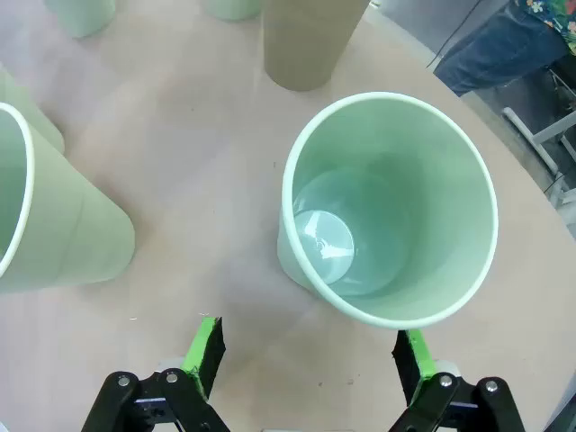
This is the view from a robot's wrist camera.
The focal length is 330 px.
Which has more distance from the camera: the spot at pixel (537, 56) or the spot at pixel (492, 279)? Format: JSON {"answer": "spot at pixel (537, 56)"}
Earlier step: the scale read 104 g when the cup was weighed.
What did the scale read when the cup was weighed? The scale read 104 g.
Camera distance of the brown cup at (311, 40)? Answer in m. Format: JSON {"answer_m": 0.208}
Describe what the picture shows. A two-fingered gripper is over a table with several cups on it, and the nearest upright cup has a clear round object inside.
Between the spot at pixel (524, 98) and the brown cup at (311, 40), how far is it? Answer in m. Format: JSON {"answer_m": 2.077}
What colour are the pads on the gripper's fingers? Bright green
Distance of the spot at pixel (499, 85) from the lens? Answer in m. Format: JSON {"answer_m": 0.804}
